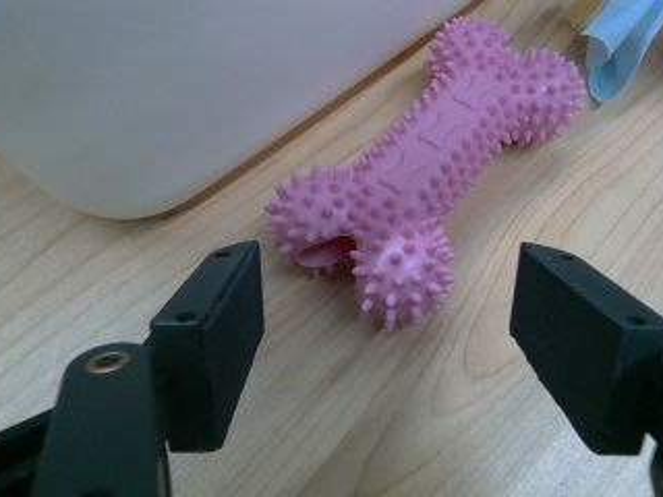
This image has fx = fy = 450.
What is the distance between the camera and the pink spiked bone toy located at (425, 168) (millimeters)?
Approximately 131 millimeters.

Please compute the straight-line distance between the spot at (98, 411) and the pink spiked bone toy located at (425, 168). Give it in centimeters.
I'd say 10.3 centimeters.

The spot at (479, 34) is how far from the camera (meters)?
Roughly 0.156 meters from the viewpoint.

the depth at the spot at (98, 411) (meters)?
Depth: 0.058 meters.

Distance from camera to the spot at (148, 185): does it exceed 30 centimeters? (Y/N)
N

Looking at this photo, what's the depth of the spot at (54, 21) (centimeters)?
Its depth is about 8.5 centimeters.

